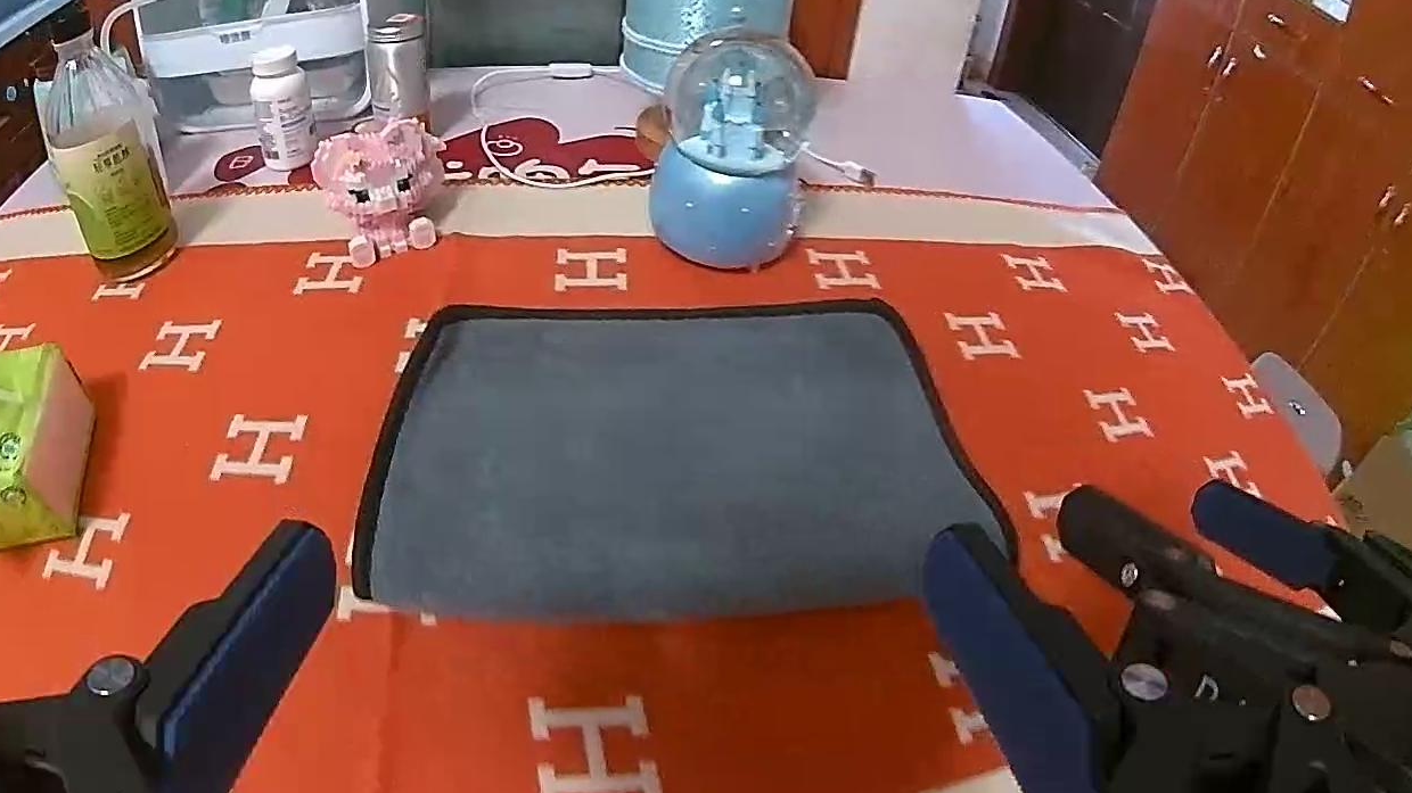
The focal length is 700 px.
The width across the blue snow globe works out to 0.084 meters.
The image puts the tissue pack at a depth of 0.266 meters.
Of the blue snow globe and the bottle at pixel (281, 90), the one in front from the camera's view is the blue snow globe.
